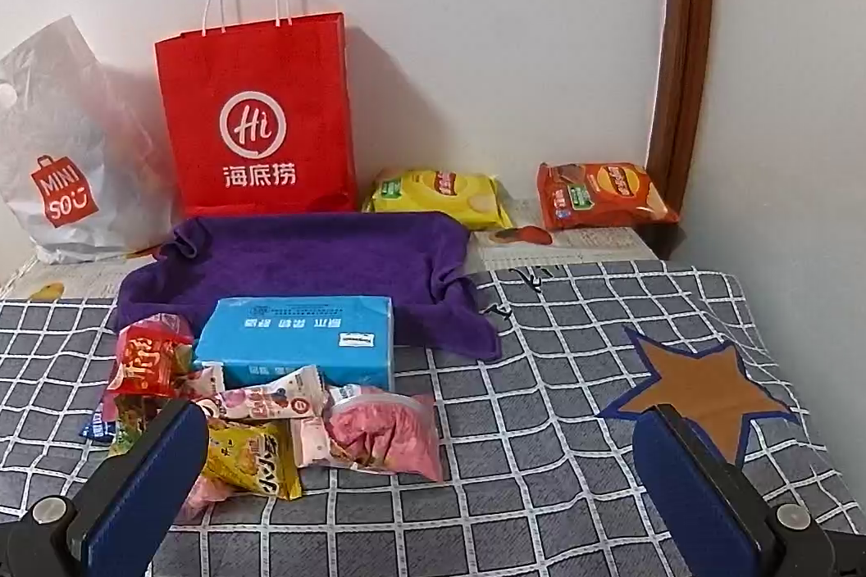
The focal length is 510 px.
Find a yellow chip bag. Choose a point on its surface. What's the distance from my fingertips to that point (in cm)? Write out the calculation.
Where the fingertips would meet: at (424, 399), depth ≈ 12.9 cm
Yellow chip bag: at (467, 196), depth ≈ 65.4 cm
Forward = object depth - fingertip depth = 65.4 - 12.9 = 52.5 cm
Right of the fingertips ≈ 6.0 cm
Down from the fingertips ≈ -12.0 cm
Distance = √(forward² + right² + down²) = √(52.5² + 6.0² + (-12.0)²) = 54.2 cm
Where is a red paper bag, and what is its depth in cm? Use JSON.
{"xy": [257, 111], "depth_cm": 55.3}
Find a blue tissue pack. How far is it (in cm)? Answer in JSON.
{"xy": [262, 340], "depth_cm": 37.0}
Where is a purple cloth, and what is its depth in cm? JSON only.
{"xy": [407, 259], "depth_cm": 57.2}
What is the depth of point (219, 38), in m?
0.504
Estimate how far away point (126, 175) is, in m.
0.556
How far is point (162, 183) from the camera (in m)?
0.613
